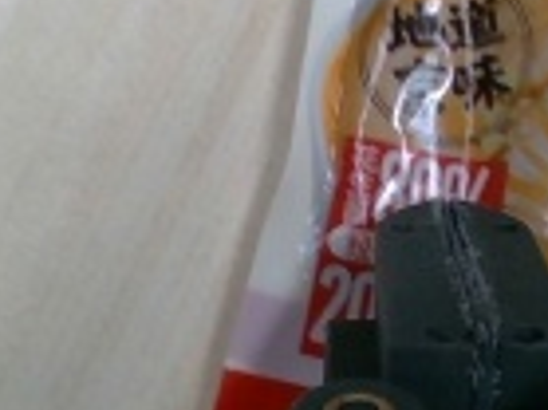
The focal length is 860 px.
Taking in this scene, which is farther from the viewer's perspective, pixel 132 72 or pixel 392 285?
pixel 132 72

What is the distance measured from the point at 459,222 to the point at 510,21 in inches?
1.38

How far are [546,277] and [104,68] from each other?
0.07 metres

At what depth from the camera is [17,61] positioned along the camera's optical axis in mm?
128

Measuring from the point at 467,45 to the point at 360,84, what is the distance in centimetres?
1.5

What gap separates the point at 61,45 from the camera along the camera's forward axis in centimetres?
12.8

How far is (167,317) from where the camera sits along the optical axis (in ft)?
0.38

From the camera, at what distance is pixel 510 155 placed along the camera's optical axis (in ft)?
0.35

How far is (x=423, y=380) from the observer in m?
0.07

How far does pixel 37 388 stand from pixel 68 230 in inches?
0.84

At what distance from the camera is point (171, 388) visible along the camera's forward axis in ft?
0.38

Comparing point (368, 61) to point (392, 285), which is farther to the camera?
point (368, 61)

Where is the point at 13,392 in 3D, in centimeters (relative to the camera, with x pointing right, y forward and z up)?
(-3.3, 11.6, -2.4)

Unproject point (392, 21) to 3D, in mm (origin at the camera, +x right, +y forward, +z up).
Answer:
(16, 116, 25)

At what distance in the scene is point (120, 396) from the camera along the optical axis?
11.5cm

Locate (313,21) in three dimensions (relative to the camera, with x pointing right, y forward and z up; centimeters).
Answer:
(0.6, 12.2, 2.6)

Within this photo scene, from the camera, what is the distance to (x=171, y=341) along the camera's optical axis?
4.57 inches

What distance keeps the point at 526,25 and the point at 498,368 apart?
0.06 m

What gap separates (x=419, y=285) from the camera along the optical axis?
0.259 ft
